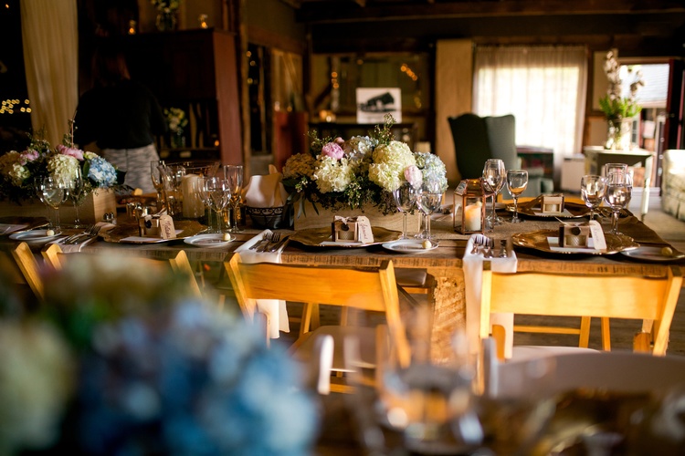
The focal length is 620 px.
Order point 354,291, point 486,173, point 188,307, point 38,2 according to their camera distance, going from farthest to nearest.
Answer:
point 38,2, point 486,173, point 354,291, point 188,307

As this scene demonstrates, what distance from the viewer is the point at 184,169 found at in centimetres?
286

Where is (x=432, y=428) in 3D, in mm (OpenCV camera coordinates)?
(110, 245, 752)

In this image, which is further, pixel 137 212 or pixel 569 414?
pixel 137 212

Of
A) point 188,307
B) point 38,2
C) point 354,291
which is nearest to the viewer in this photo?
point 188,307

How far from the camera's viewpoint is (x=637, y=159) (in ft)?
22.2

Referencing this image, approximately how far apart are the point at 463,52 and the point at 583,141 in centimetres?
228

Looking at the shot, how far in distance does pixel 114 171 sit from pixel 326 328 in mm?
1294

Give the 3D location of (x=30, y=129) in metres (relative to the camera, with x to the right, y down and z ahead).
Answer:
(-3.06, -0.97, 6.04)

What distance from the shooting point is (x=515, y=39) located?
933 centimetres

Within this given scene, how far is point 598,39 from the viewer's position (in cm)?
914

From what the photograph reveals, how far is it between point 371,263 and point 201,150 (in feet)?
16.1

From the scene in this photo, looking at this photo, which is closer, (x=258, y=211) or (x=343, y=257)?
(x=343, y=257)

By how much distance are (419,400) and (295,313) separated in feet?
9.78

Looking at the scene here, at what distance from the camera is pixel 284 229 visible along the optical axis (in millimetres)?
2533

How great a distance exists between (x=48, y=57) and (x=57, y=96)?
375 mm

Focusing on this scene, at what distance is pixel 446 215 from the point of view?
9.21 feet

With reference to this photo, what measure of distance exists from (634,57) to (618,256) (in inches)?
326

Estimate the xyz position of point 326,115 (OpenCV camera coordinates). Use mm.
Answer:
(-256, -1805, 9852)

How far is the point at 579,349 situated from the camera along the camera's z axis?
1.94 m

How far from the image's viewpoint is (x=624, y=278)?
1479mm

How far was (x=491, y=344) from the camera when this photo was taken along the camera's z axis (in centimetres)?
102
